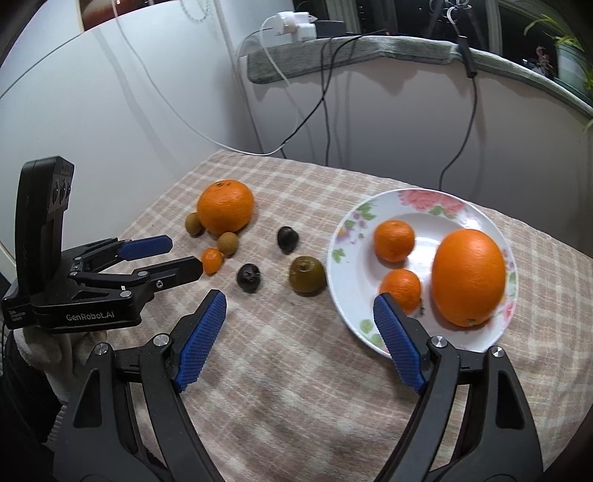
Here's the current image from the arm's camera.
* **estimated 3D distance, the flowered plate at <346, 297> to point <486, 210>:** 22.8 centimeters
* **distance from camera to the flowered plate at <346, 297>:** 16.5 centimeters
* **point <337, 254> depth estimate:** 19.0 centimeters
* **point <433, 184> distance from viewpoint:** 39.7 centimeters
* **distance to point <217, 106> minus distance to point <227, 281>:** 21.3 centimeters
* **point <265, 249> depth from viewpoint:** 25.1 centimeters
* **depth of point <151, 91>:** 30.2 centimeters
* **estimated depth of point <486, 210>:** 22.1 centimeters
